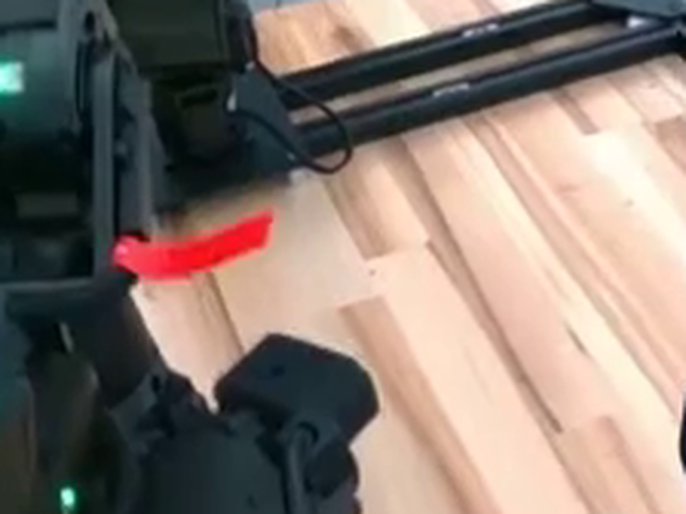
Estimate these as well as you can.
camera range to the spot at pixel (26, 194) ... 10.2 in
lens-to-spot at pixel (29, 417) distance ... 4.1 in
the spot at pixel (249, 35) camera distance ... 25.3 in
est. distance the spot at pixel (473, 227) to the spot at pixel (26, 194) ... 16.9 in
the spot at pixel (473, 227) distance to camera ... 25.7 in
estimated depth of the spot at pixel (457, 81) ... 29.0 in
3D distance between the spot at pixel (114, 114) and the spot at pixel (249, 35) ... 15.6 in
